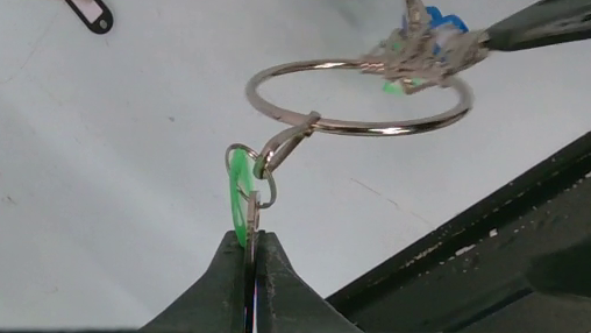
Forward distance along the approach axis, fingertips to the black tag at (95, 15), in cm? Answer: Approximately 23.9 centimeters
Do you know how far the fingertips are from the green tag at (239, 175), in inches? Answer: Approximately 1.2 inches
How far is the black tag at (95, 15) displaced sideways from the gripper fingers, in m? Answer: Left: 0.114 meters
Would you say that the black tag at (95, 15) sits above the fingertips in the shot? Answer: Yes
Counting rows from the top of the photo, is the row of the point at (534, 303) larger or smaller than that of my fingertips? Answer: Larger
